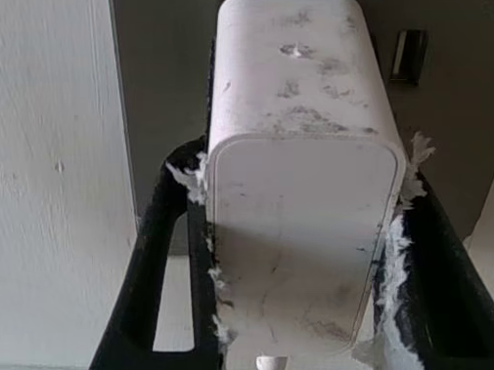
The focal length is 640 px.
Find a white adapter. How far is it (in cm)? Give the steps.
Pixel: (306, 152)
Edge pixels: (205, 171), (401, 176)
Apparent span = sqrt((401 - 205)^2 + (176 - 171)^2) = 196 px
Actual span: about 2.9 cm
Depth = focal length * actual span / apparent span = 640 * 2.9 / 196 = 9.5 cm
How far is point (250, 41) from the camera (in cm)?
10.8
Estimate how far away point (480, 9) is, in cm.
12.3
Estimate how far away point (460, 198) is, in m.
0.155
